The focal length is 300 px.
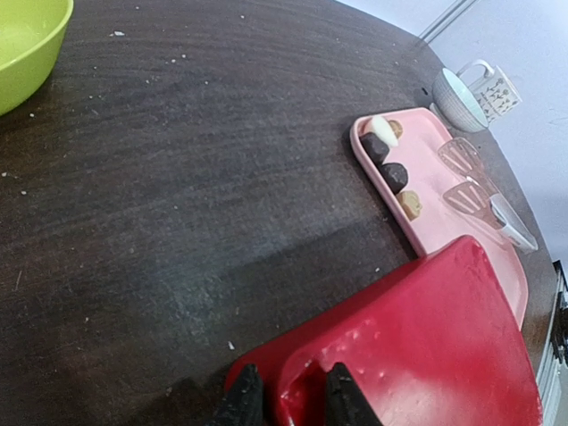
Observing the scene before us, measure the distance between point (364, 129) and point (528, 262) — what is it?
1.362 feet

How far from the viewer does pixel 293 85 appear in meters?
0.256

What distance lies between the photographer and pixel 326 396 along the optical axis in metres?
0.079

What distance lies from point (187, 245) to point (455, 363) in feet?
0.494

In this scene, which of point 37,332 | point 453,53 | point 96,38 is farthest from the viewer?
point 453,53

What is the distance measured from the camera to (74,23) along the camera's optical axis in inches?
6.66

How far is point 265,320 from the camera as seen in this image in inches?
6.08

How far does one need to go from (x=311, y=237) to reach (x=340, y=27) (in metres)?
0.358

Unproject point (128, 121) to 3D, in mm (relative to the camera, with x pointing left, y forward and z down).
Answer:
(95, 162, -56)

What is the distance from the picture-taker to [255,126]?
0.211m

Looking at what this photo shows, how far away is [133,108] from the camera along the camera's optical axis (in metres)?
0.168

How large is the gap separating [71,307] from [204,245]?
76 millimetres

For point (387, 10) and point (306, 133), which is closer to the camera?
point (306, 133)

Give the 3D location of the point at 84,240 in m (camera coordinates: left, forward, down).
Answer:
(0.098, 0.125, 0.013)

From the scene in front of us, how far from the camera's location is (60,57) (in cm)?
15.3

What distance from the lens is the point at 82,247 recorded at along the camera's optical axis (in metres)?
0.123

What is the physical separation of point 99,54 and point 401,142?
0.968 ft

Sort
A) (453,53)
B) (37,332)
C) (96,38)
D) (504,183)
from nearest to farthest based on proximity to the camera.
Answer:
(37,332), (96,38), (504,183), (453,53)

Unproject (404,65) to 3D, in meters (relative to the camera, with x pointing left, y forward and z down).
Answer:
(-0.204, 0.447, -0.254)

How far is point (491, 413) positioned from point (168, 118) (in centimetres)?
26.6

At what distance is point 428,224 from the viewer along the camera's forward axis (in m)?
0.265

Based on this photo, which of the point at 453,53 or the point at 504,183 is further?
the point at 453,53
